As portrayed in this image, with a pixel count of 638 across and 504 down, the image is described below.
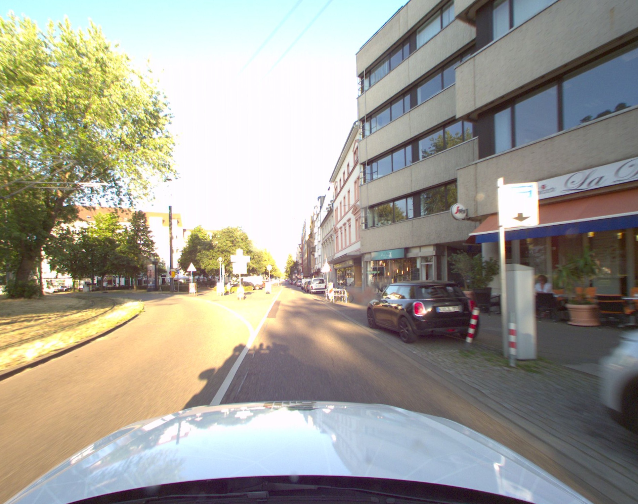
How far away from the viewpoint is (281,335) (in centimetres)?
893

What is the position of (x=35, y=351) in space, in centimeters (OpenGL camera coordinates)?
(-641, -221, -658)

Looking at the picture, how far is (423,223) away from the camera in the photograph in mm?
23840

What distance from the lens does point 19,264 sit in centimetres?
2299

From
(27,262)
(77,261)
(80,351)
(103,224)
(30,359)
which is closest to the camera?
(30,359)

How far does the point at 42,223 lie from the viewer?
923 inches

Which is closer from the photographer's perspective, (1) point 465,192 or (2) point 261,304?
(1) point 465,192

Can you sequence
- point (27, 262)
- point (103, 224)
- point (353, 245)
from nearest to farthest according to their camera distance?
point (27, 262) → point (353, 245) → point (103, 224)

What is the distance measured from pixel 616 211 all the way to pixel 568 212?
1.23 metres

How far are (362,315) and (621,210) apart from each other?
8.21 m

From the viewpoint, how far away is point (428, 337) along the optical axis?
330 inches

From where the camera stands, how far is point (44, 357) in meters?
6.11

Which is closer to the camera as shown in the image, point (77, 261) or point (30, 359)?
point (30, 359)

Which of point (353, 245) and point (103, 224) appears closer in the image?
point (353, 245)

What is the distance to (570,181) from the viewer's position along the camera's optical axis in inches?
408

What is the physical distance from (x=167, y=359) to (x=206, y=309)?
12095 millimetres

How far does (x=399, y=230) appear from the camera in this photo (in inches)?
1012

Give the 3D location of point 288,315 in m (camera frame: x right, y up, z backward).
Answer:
(-1.40, -2.77, -14.04)

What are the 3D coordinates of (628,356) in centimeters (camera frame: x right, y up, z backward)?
(246, -84, -284)

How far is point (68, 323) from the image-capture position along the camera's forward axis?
11941mm

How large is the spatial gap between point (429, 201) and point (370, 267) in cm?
742

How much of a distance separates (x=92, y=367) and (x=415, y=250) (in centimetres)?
2182

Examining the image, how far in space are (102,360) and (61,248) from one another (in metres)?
24.7
